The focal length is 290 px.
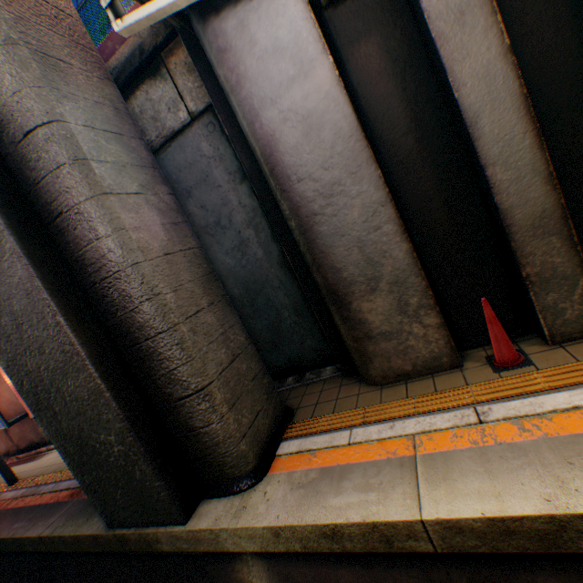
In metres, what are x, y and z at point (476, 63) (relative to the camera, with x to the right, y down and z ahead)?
(1.80, -2.22, 2.83)

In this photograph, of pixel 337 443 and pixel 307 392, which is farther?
pixel 307 392

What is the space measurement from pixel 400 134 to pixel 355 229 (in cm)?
123

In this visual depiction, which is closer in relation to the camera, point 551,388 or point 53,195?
point 551,388

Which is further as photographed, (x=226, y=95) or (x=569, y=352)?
(x=226, y=95)

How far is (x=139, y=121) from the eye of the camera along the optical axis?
199 inches

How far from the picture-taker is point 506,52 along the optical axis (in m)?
2.74

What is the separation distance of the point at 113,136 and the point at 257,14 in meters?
2.18

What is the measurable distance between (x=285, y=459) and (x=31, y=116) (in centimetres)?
467

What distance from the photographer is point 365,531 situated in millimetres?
2480

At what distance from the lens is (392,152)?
3592mm

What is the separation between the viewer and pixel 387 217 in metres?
3.48

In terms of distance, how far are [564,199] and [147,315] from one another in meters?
4.77

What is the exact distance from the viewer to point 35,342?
3.29 metres

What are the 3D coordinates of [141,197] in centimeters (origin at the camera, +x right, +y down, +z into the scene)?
(-183, -115, 356)

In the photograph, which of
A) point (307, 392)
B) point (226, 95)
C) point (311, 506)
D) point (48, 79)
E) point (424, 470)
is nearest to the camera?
point (424, 470)

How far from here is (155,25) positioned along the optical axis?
14.2ft

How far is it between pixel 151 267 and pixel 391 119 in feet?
10.9

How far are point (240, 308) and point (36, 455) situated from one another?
31.0ft

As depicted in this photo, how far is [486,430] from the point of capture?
2711mm

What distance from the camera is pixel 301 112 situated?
3.45 metres

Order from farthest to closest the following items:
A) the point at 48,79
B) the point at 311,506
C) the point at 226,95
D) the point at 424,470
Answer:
the point at 226,95, the point at 48,79, the point at 311,506, the point at 424,470

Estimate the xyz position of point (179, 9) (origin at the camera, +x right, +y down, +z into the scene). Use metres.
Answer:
(-1.21, -3.06, 3.16)
